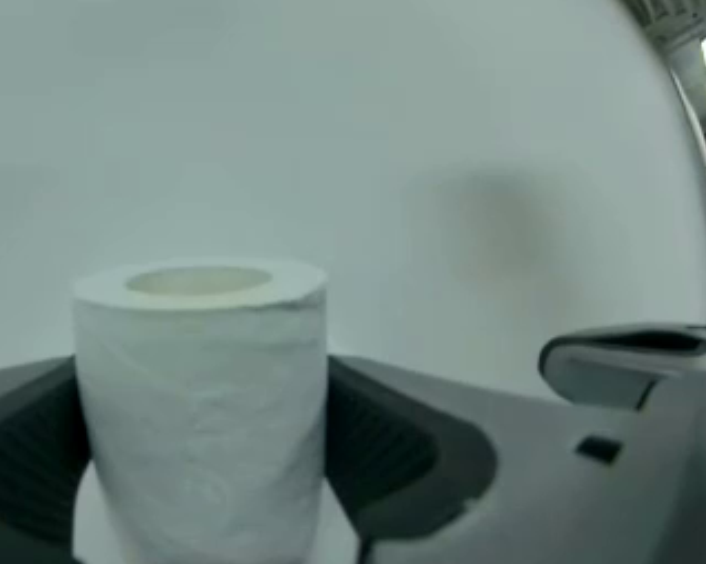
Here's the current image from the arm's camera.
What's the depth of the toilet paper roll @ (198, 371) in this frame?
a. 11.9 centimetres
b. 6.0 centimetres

b.

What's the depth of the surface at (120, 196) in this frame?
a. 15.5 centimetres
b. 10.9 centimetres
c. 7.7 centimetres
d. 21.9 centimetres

a.

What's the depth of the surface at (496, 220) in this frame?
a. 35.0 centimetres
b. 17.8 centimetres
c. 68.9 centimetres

a.

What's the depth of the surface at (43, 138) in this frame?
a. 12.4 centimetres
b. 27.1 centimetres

a.

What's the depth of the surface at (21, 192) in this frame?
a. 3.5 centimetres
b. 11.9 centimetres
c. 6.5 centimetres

b.

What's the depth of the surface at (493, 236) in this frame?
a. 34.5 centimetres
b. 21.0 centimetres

a.

